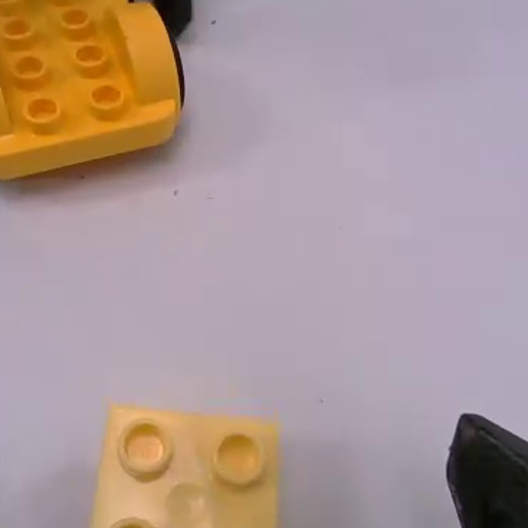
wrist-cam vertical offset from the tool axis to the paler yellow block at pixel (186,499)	Down 0.8 centimeters
